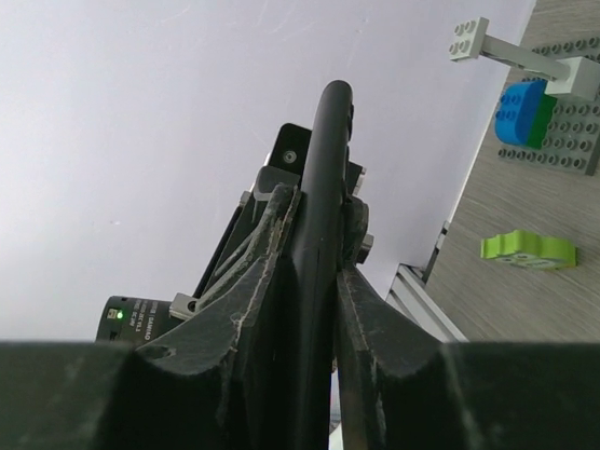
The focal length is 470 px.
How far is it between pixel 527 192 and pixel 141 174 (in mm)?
446

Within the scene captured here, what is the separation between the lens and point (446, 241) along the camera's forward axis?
0.59 m

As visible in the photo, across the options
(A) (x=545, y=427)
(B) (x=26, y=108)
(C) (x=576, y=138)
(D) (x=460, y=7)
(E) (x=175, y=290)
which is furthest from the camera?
(E) (x=175, y=290)

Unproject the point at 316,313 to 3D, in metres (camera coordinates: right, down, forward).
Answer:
(0.004, 0.022, 0.115)

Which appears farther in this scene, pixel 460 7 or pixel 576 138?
pixel 460 7

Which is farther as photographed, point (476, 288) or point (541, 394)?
point (476, 288)

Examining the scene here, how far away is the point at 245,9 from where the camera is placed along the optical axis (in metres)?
0.54

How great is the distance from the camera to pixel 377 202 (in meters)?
0.65

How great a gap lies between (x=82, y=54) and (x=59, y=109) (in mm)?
69

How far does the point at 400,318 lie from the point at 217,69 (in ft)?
1.70

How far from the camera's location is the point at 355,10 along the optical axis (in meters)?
0.56

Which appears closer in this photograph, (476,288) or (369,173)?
(476,288)

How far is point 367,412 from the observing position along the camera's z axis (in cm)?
6.9

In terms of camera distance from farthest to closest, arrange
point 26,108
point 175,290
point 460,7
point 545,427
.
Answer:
point 175,290, point 460,7, point 26,108, point 545,427

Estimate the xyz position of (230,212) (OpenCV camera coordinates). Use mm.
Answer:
(-91, -17, 619)

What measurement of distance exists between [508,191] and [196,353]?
1.611 feet

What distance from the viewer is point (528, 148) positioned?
0.47 meters

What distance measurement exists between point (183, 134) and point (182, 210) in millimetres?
100

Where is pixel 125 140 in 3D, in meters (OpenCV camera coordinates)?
(-0.210, -0.102, 0.567)

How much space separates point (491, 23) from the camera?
0.58m

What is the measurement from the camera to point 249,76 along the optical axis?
564 millimetres

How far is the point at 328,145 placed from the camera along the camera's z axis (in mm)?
156

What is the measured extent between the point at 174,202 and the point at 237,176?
0.09 meters
